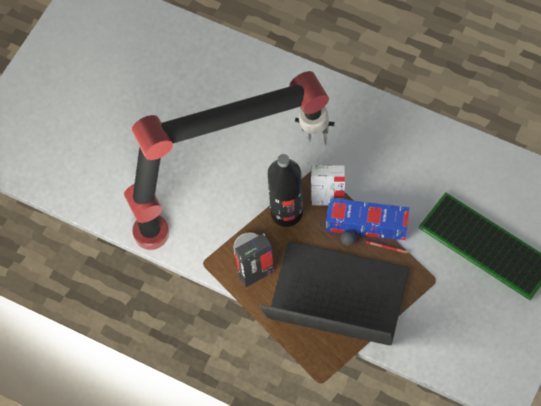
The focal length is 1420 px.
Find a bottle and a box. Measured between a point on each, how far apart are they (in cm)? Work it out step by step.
Bottle: pixel (285, 191), depth ≈ 367.5 cm
Box: pixel (367, 218), depth ≈ 379.6 cm
Gap in the image plane ≈ 23.2 cm
Depth gap = 379.6 − 367.5 = 12.1 cm
Straight-line distance = √(gap in the image plane² + depth gap²) = √(23.2² + 12.1²) = 26.2 cm
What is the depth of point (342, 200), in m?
3.82
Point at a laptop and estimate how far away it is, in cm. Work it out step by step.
Position in the image: (338, 293)
Edges: (278, 279), (400, 306)
Size in pixels = √((400 − 278)² + (306 − 279)²) = 125 px
Physical size ≈ 33.0 cm
Distance from the camera = focal length × physical size ÷ size in pixels = 1420 × 33.0 ÷ 125 = 374.9 cm
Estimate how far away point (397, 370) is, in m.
3.68
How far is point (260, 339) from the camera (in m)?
4.46
